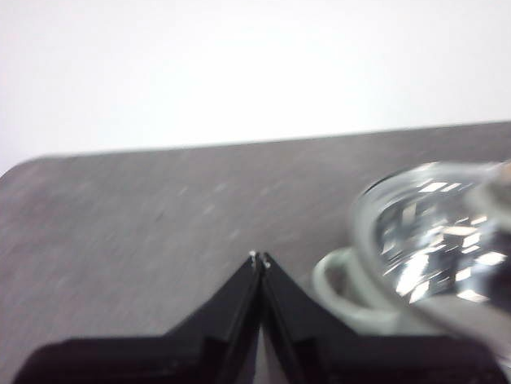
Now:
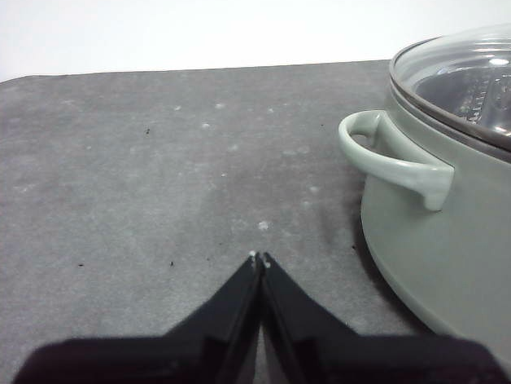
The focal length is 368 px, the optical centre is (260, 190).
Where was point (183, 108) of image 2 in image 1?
[188, 190]
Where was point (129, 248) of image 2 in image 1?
hidden
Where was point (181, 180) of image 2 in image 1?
[191, 270]
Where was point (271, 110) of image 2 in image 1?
[265, 191]
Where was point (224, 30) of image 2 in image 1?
[222, 112]
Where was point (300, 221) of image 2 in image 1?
hidden
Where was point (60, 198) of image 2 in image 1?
[89, 293]
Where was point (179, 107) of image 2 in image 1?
[184, 189]
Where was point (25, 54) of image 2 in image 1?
[43, 138]
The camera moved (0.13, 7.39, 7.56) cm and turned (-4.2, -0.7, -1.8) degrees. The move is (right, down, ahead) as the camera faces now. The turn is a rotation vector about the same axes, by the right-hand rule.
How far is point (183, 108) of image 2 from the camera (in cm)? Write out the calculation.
Same point in image 1: (188, 190)
Lens distortion: small
Corrected for the turn = (188, 190) rotated by (4.2, 0.7, 1.8) degrees = (193, 161)
Shift in y = 161 - 108 = 53 px
Pixels from centre = 161 - 190 = -29 px
Depth = (focal length × move down - pixels from centre × move ahead) / shift = (368 × 7.39 - (-29) × 7.56) / 53 = (2719.52 - (-219.24)) / 53 = 2938.76 / 53 = 55.4 cm
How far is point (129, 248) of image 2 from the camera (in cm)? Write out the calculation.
Same point in image 1: hidden, so can't triangulate
Depth ≈ 30.8 cm
